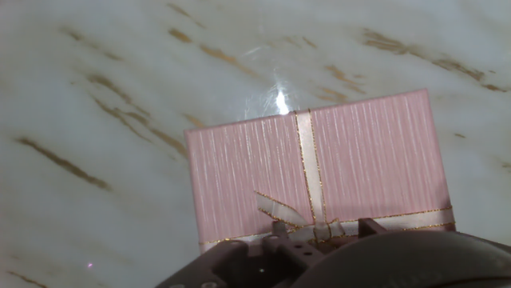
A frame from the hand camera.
I need the width of the box. (Unit: metres) Leave out the unit.

0.078

From the image, estimate how long the box really is. (Unit: metres) Leave out the unit.

0.147

How far off is the box from whoever took this picture in metres? Leave out the unit.

0.216

